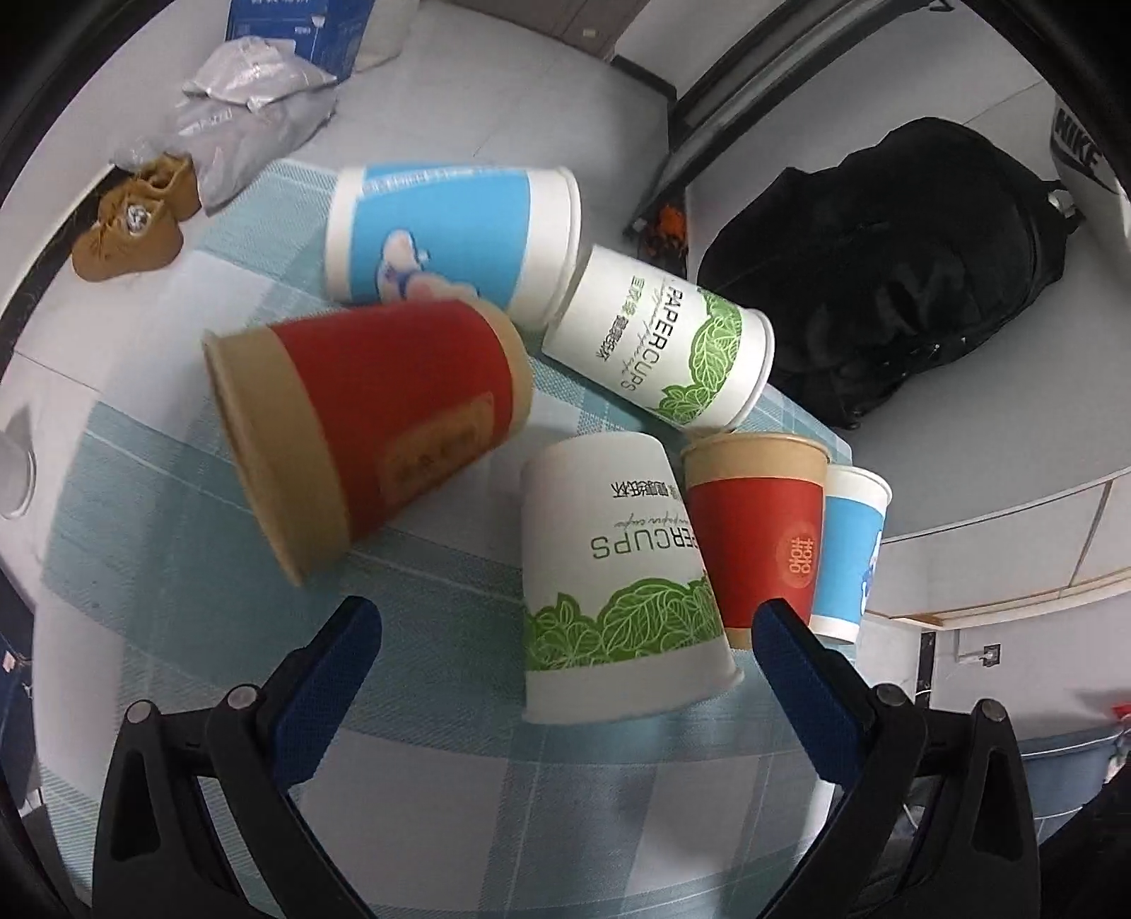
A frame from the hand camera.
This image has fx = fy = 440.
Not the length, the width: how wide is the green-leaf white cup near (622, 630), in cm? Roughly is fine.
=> 5 cm.
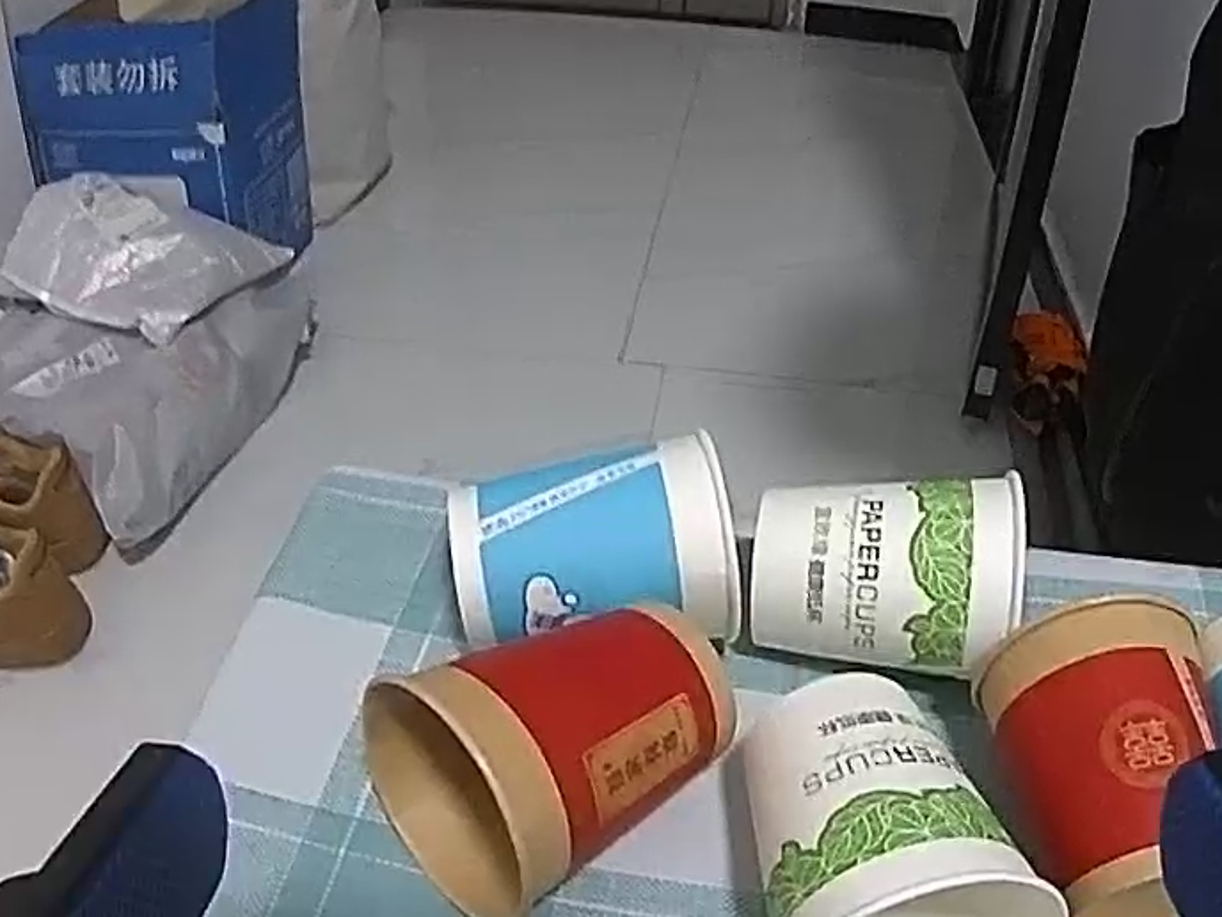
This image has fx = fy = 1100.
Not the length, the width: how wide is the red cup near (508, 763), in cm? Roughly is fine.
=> 6 cm.
